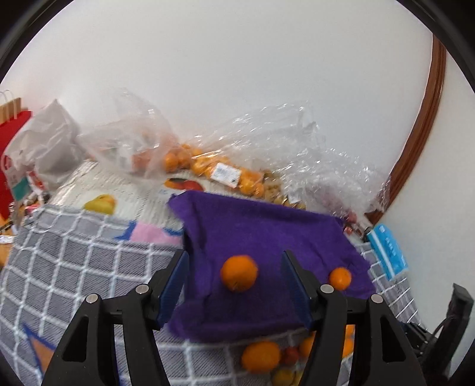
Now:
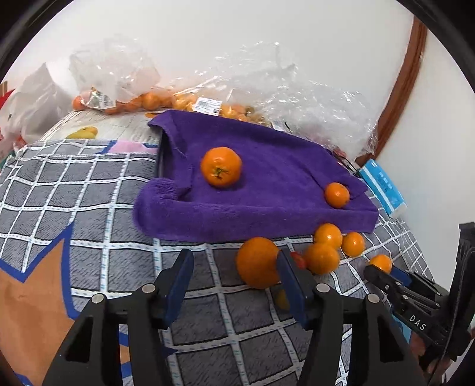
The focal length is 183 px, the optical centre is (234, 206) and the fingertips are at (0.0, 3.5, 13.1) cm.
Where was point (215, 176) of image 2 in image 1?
[233, 288]
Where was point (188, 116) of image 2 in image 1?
[207, 199]
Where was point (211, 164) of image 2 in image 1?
[230, 279]
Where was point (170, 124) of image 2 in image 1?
[191, 217]
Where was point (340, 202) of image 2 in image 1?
[342, 286]
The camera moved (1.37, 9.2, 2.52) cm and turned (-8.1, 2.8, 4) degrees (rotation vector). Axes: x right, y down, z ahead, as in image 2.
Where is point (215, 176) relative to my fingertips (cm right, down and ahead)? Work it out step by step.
Match in image 1: (233, 288)
Lens distortion: too large to triangulate
Estimated depth ≈ 17.6 cm
Right of the camera = (x - centre x) * depth / focal length = (215 - 234) * 17.6 / 183 = -1.8 cm
Down from the camera = (y - centre y) * depth / focal length = (176 - 206) * 17.6 / 183 = -2.9 cm
From the fingertips = (right, down, depth) - fingertips = (-1.8, -2.9, 17.6) - (0.0, 3.5, 13.1) = (-1.8, -6.4, 4.5) cm
Would closing now pinch that exact spot? no
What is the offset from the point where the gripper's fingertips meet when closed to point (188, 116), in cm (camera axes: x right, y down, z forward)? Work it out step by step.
Match in image 1: (207, 199)
Lens distortion: too large to triangulate
Estimated depth ≈ 25.3 cm
Right of the camera ≈ -7.1 cm
Down from the camera ≈ -13.9 cm
From the fingertips = (right, down, depth) - fingertips = (-7.1, -13.9, 25.3) - (0.0, 3.5, 13.1) = (-7.1, -17.4, 12.2) cm
Would closing now pinch that exact spot? no
